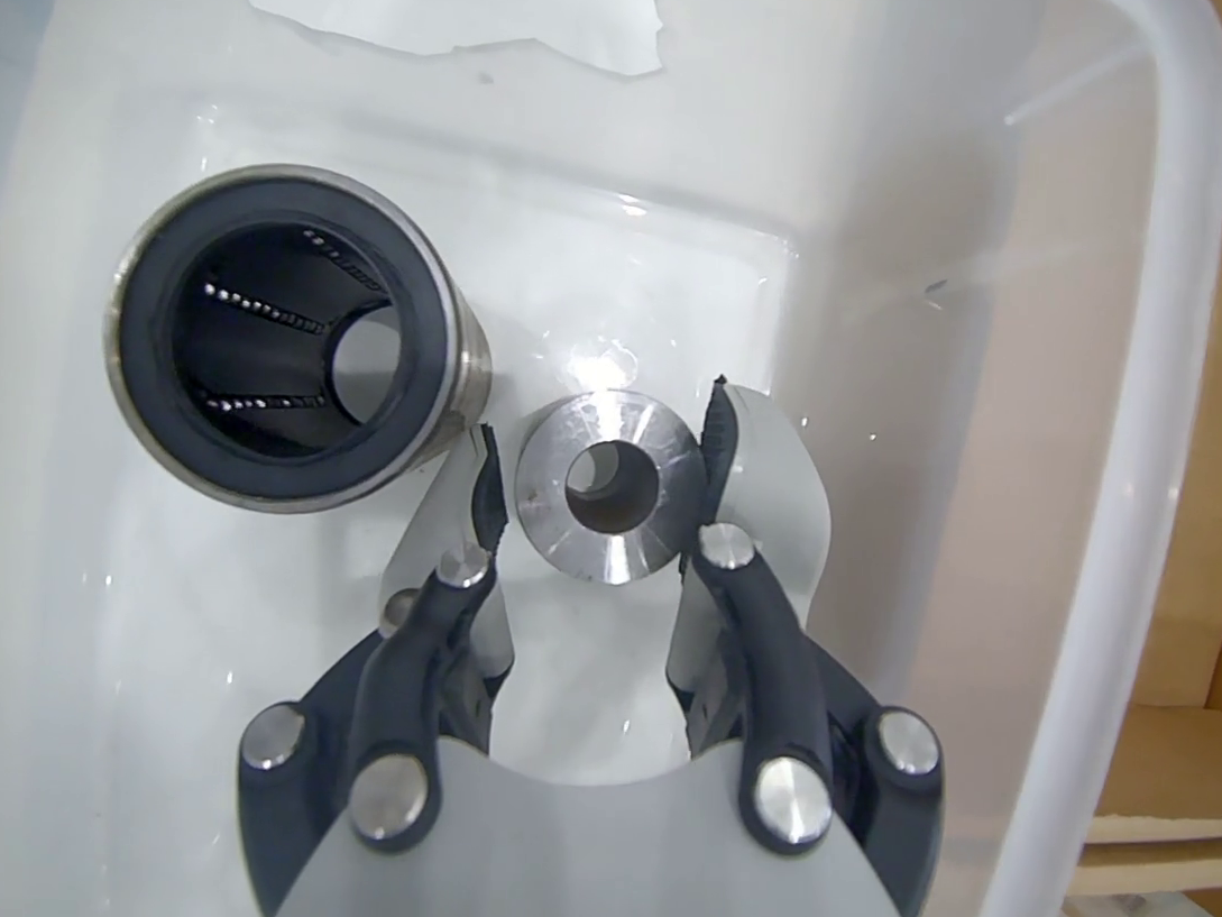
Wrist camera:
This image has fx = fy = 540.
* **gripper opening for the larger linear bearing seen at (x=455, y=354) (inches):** 2.0
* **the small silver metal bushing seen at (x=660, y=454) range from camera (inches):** 4.1
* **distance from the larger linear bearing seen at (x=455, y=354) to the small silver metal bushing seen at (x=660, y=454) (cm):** 4.2
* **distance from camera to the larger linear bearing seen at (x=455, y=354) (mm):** 84
